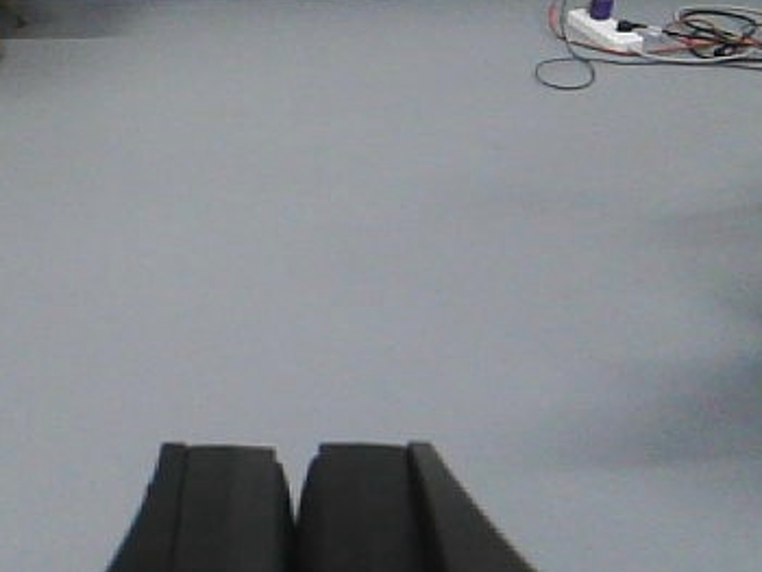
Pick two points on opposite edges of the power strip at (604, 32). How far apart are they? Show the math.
Real span ≈ 18.9 cm
Edges: (566, 21), (641, 44)
Span in the image = sqrt((641 - 566)^2 + (44 - 21)^2) = 78 px
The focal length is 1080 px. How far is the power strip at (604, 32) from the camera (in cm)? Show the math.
Depth = focal length * real span / span in the image = 1080 * 18.9 / 78 = 261.7 cm
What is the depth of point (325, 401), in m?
1.490
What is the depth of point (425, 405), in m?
1.485
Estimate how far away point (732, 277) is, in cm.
175.9
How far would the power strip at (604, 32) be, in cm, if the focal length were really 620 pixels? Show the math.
Depth = focal length * real span / span in the image = 620 * 18.9 / 78 = 150.2 cm
